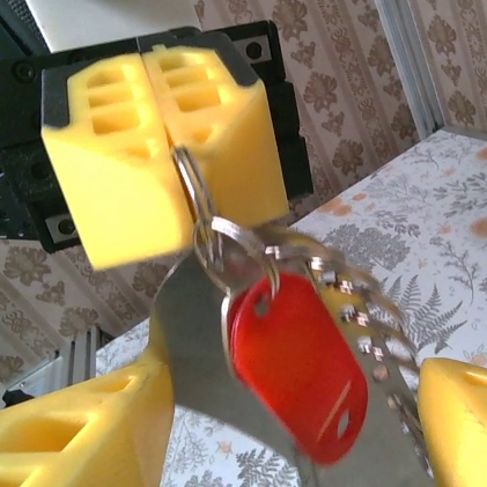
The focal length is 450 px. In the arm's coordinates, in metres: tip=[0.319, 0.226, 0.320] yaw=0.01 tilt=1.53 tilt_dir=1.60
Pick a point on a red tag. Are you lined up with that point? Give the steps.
Red tag: pixel (290, 353)
Spot straight below the gripper: (295, 381)
Gap right in the image ≈ 0.007 m
Gap up in the image ≈ -0.010 m (measured parallel to the ground, though from here the point appears above the landing spot)
Image right, in the arm's axes = (cos(yaw), sin(yaw)) = (cos(0.01), sin(0.01)) = (1.000, 0.010)
Image up, in the arm's axes = (-sin(yaw), cos(yaw)) = (-0.010, 1.000)
Move = gap right × image right + gap up × image up = 0.007 × (1.000, 0.010) + (-0.010) × (-0.010, 1.000) = (0.007, -0.010) m
Goal = tip + move = (0.319, 0.226) + (0.007, -0.010) = (0.326, 0.216) m
Distance to move = √(0.007² + (-0.010)²) = 0.012 m
Lined up (within 0.02 m)? 0.012 < 0.02, so yes
